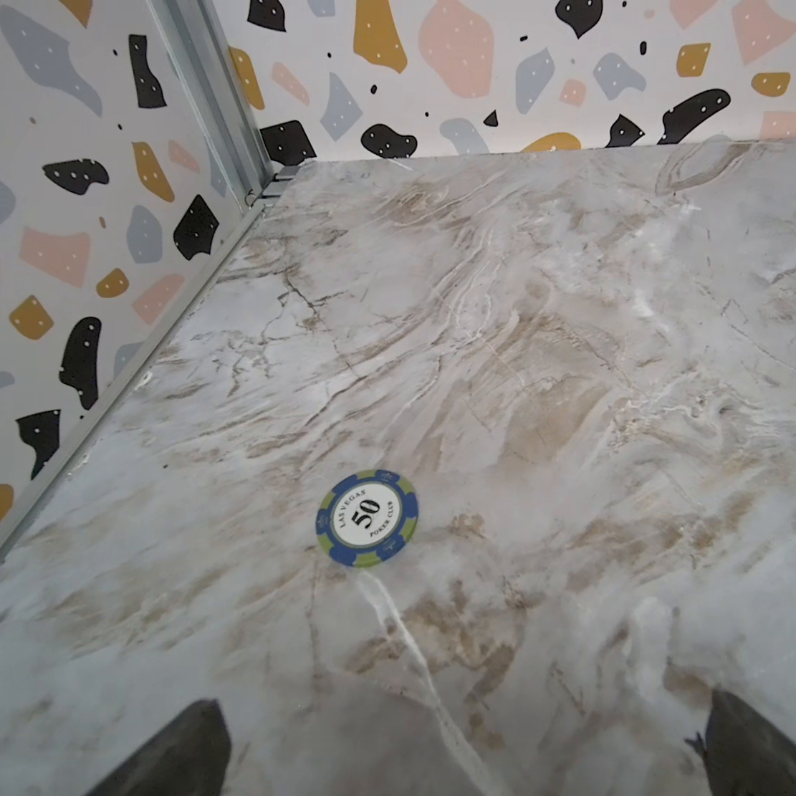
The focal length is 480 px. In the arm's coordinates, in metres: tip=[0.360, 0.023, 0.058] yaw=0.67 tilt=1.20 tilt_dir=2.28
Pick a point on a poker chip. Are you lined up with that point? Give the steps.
Poker chip: at (365, 517)
Where the gripper would land if lowered vertically: (481, 766)
Offset right in the picture ≈ -0.042 m
Offset up in the picture ≈ 0.077 m
Picture right, in the arm's axes = (cos(yaw), sin(yaw)) = (cos(0.67), sin(0.67)) = (0.784, 0.621)
Picture up, in the arm's axes = (-sin(yaw), cos(yaw)) = (-0.621, 0.784)
Move = offset right · picture right + offset up · picture up = -0.042 · (0.784, 0.621) + 0.077 · (-0.621, 0.784) = (-0.081, 0.034) m
Target = tip + move = (0.360, 0.023) + (-0.081, 0.034) = (0.279, 0.057) m
Length of the move = √((-0.081)² + 0.034²) = 0.088 m
Lined up (within 0.02 m)? 0.088 ≥ 0.02, so no
